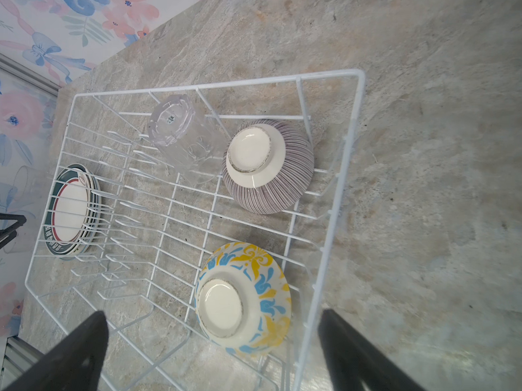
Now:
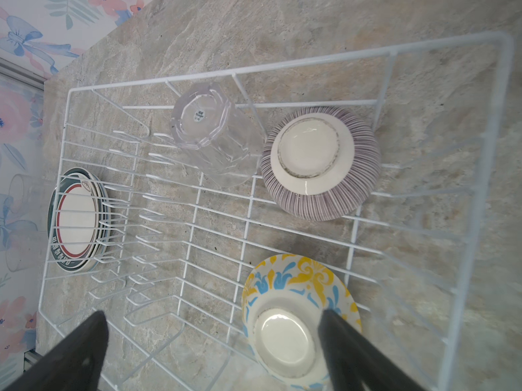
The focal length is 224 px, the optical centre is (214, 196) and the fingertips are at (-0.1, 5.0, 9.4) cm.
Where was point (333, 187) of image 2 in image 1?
[268, 181]
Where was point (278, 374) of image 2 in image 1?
[213, 335]
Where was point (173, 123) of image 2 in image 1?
[150, 124]
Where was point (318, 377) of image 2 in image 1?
[246, 339]
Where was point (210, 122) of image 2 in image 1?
[177, 124]
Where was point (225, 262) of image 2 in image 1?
[193, 252]
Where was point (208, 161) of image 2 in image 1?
[178, 160]
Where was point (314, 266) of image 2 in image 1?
[257, 252]
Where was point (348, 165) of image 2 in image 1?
[279, 165]
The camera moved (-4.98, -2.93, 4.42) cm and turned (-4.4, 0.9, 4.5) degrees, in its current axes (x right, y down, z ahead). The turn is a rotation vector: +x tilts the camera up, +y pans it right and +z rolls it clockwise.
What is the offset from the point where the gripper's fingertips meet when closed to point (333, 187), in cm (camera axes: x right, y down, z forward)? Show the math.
In image 1: (268, 181)
Lens distortion: small
Corrected for the turn = (268, 181) rotated by (4.4, -0.9, -4.5) degrees = (263, 160)
Disparity in x = 263 - 333 = -70 px
Pixels from centre = 263 - 214 = 49 px
Depth = (focal length * move right - pixels from centre * move ahead) / disparity = (224 * (-4.98) - 49 * 4.42) / (-70) = (-1115.52 - 216.58) / (-70) = -1332.1 / (-70) = 19.0 cm
Right of the camera = (x - centre x) * depth / focal length = (333 - 214) * 19.0 / 224 = 10.1 cm
Down from the camera = (y - centre y) * depth / focal length = (187 - 196) * 19.0 / 224 = -0.8 cm
Offset = (right, down, depth) - fingertips = (10.1, -0.8, 19.0) - (-0.1, 5.0, 9.4) = (10.2, -5.8, 9.6) cm
Between the fingers? no
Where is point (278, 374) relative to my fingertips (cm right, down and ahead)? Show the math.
In image 1: (213, 335)
Lens distortion: small
Corrected for the turn = (213, 335) rotated by (4.4, -0.9, -4.5) degrees = (219, 312)
Disparity in y = 312 - 374 = -62 px
Pixels from centre = 312 - 196 = 116 px
Depth = (focal length * move down - pixels from centre * move ahead) / disparity = (224 * (-2.93) - 116 * 4.42) / (-62) = (-656.32 - 512.72) / (-62) = -1169.04 / (-62) = 18.9 cm
Right of the camera: about 5.5 cm
Down from the camera: about 14.2 cm
Offset = (right, down, depth) - fingertips = (5.5, 14.2, 18.9) - (-0.1, 5.0, 9.4) = (5.6, 9.2, 9.5) cm
Between the fingers? no
